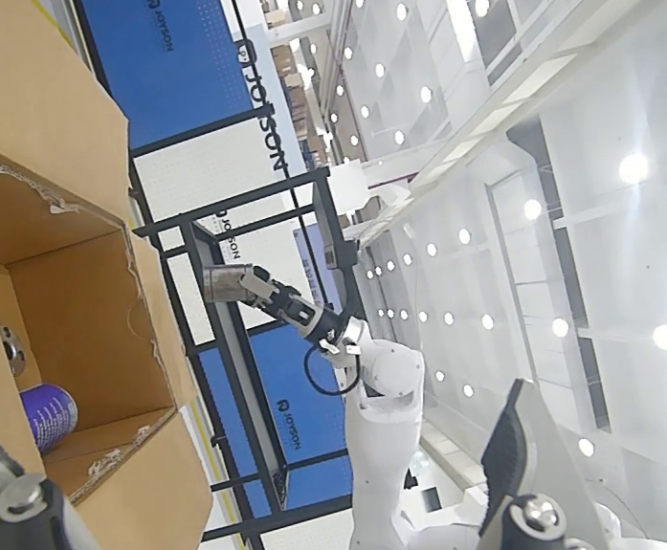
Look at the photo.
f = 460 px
Please compute the straight-line distance between the open cardboard box at column 22, row 166 and the spot at column 652, row 60. (Unit: m)

3.80

So how far is the cylinder at column 231, row 285 from the spot at column 232, row 0? (Unit: m)

3.42

The open cardboard box at column 22, row 166 closer than 0.2 m to the lens?

No

From this vantage point, how far off is the spot at column 652, row 60? (Unit: m)

3.18

What's the depth of the cylinder at column 231, row 285 in this frame? (Unit: m)

0.62

